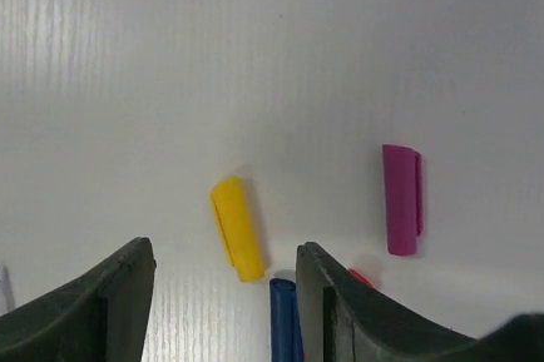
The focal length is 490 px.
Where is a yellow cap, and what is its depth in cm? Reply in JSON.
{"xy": [230, 204], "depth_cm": 19.4}
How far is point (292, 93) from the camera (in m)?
0.193
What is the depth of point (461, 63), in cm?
18.2
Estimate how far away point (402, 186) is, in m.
0.182
